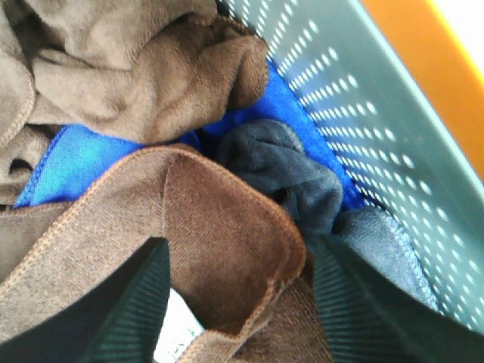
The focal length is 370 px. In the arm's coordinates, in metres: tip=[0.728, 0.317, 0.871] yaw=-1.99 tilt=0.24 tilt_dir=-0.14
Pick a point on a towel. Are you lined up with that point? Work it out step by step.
Towel: pixel (212, 215)
Spot straight below the gripper: (244, 226)
Error right in the picture ≈ -0.016 m
Error up in the picture ≈ 0.003 m
Picture right, in the arm's axes = (cos(yaw), sin(yaw)) = (cos(-1.99), sin(-1.99)) = (-0.407, -0.913)
Picture up, in the arm's axes = (-sin(yaw), cos(yaw)) = (0.913, -0.407)
Move = error right · picture right + error up · picture up = -0.016 · (-0.407, -0.913) + 0.003 · (0.913, -0.407) = (0.009, 0.013) m
New position = tip + move = (0.728, 0.317) + (0.009, 0.013) = (0.737, 0.330) m
Distance to move = √(0.009² + 0.013²) = 0.016 m
Lined up (within 0.02 m)? 0.016 < 0.02, so yes
